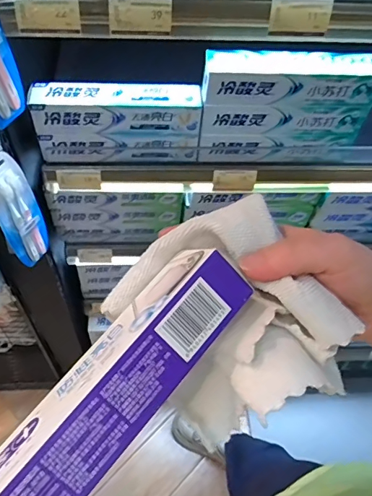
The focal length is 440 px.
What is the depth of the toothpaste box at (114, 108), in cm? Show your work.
Opposite edges: (28, 107), (202, 107)
True span ≈ 23.8 cm
Apparent span = 202 − 28 = 174 px
Depth = focal length × true span ÷ apparent span = 440 × 23.8 ÷ 174 = 60.2 cm
